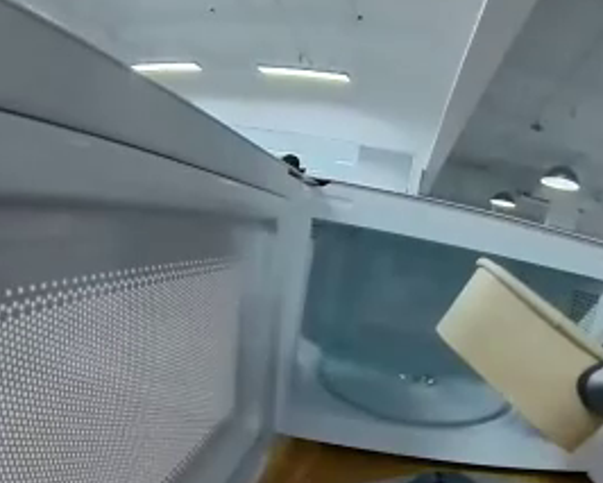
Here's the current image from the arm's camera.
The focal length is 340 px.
- Need to know the nearer one: the container at (x=517, y=348) or point (x=497, y=175). Answer in a sentence.
- From the camera's viewpoint, the closer of the container at (x=517, y=348) and point (x=497, y=175) is the container at (x=517, y=348).
- Need to know the nearer one: point (x=329, y=89) or point (x=293, y=257). Answer in a sentence.
- From the camera's viewpoint, the closer of point (x=329, y=89) and point (x=293, y=257) is point (x=293, y=257).
- Need to know the nearer one: point (x=558, y=475) or point (x=357, y=132). Answer in a sentence.
- From the camera's viewpoint, the closer of point (x=558, y=475) and point (x=357, y=132) is point (x=558, y=475).
- Need to know the nearer one: point (x=148, y=134) or point (x=218, y=241). Answer in a sentence.
- From the camera's viewpoint, the closer of point (x=148, y=134) and point (x=218, y=241) is point (x=148, y=134).
- In the actual world, the container at (x=517, y=348) is how far from point (x=329, y=89)? Answer in a sentence.
- A string stretched from the container at (x=517, y=348) to point (x=329, y=89) would measure 5963 millimetres.
